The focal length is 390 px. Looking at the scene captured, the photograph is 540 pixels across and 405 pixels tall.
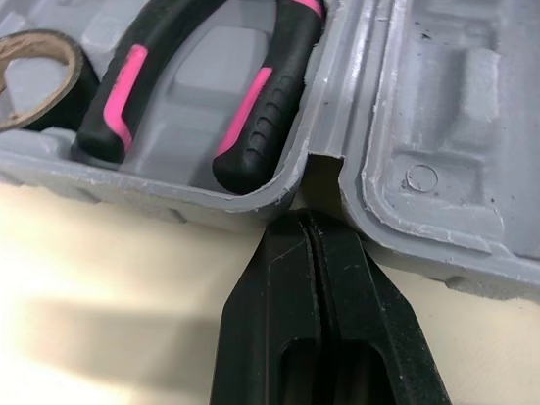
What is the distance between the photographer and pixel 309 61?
98mm

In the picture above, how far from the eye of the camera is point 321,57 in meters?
0.092

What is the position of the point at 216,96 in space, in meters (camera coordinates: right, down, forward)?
(-0.015, -0.030, 0.109)

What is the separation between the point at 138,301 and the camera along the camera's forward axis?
0.322 feet

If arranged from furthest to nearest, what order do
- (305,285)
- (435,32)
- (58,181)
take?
1. (435,32)
2. (58,181)
3. (305,285)

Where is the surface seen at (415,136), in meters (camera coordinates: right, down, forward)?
(0.037, -0.017, 0.098)

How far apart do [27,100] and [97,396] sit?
0.081m

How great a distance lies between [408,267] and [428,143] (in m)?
0.035

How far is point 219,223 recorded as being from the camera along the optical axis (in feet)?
0.289

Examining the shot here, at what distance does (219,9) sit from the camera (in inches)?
4.90

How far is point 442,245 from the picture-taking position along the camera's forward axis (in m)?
0.077

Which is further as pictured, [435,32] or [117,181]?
[435,32]

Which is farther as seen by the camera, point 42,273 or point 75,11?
point 75,11

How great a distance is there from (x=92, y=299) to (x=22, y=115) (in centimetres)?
5.3

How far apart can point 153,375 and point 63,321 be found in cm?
2.8

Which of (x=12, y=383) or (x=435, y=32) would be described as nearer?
(x=12, y=383)

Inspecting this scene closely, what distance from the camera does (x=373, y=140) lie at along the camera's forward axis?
0.274 ft

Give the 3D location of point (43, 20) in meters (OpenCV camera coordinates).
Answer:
(-0.079, -0.064, 0.131)

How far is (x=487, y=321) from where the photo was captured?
88mm

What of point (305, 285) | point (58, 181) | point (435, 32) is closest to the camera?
point (305, 285)

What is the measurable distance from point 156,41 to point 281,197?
0.062m

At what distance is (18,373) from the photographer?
0.093 m
